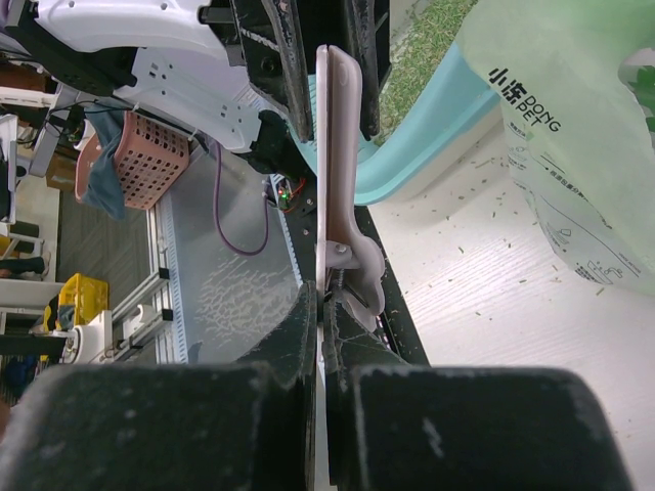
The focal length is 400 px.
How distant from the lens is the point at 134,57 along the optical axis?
1.453 feet

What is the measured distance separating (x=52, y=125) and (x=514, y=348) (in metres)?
0.94

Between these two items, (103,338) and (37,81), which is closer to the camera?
(37,81)

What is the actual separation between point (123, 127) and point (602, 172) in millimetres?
954

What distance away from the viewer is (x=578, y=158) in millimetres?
264

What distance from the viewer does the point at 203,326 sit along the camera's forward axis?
2.721 ft

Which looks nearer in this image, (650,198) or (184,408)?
(184,408)

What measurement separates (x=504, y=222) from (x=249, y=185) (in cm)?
52.0

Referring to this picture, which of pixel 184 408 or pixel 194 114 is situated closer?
pixel 184 408

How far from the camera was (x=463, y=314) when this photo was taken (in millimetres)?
490

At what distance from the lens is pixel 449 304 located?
50.5 cm

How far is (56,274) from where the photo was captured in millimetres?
4291

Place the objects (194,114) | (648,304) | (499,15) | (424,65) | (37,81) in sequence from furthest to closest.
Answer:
(37,81) → (424,65) → (194,114) → (648,304) → (499,15)

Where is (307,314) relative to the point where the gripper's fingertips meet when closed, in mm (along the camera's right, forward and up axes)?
(-4, -39, -2)

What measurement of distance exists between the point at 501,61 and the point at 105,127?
92.0 centimetres

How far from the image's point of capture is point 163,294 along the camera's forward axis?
0.96m

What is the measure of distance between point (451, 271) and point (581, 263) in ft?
0.60

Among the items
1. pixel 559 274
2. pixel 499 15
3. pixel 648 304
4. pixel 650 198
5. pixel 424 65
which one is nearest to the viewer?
pixel 650 198

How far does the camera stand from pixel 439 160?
1.630 ft

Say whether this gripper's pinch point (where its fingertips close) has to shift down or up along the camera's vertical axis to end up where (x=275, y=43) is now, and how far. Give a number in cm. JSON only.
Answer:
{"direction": "up", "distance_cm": 10.6}

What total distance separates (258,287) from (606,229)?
1.839ft

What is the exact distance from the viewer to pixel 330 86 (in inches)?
4.73

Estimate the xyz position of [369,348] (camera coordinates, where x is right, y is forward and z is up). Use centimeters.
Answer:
(0.9, 8.8, -2.2)

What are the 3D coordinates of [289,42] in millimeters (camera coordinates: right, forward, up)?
(-16, 164, 84)

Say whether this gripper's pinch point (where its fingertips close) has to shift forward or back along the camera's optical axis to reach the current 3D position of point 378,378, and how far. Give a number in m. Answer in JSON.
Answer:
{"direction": "back", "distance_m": 0.115}

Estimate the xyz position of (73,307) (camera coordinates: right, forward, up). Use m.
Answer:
(-2.002, 3.117, -0.477)

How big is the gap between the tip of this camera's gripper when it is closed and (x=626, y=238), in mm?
218
